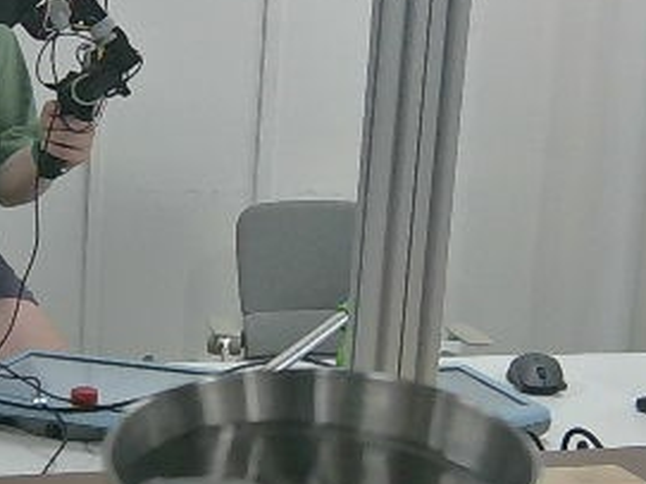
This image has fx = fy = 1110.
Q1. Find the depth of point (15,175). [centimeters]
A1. About 171.0 cm

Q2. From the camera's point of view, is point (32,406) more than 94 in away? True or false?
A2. False

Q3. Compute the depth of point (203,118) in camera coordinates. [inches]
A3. About 106.4 in

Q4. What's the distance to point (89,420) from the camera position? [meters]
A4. About 1.093 m

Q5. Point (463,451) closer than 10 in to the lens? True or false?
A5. True

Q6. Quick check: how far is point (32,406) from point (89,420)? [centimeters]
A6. About 6.8 cm

